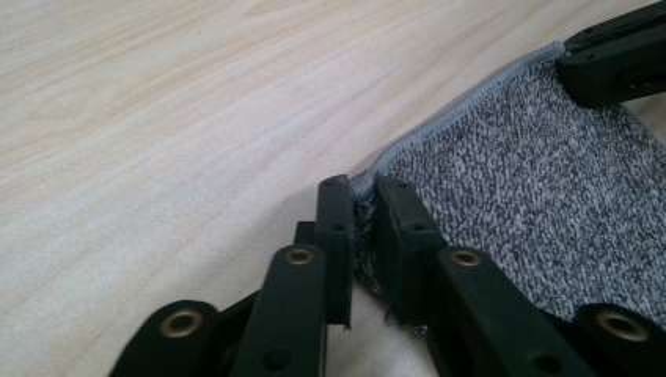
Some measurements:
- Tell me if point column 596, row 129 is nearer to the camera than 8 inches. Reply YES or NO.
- YES.
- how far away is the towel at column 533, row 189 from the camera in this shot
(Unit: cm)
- 10.4 centimeters from the camera.
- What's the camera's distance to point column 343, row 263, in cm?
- Roughly 7.5 centimeters from the viewpoint.
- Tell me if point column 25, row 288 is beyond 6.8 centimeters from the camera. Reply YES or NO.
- YES.
